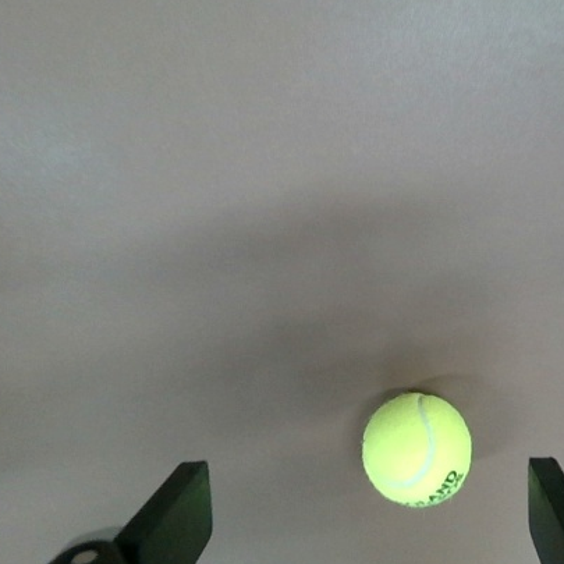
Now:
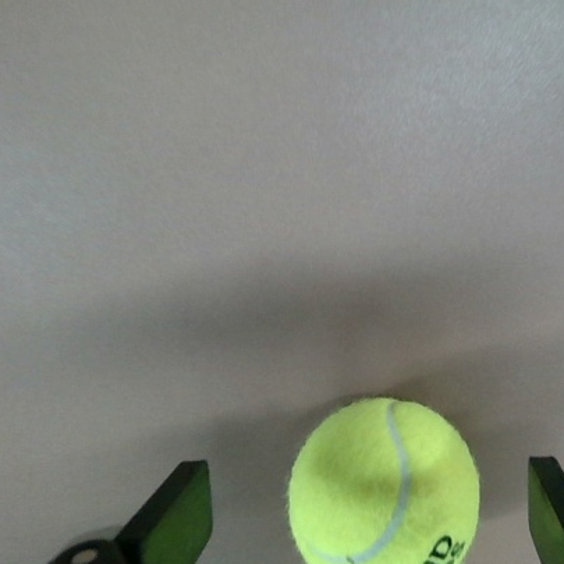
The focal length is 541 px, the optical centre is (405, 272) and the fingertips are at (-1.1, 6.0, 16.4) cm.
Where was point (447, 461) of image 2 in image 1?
[457, 446]
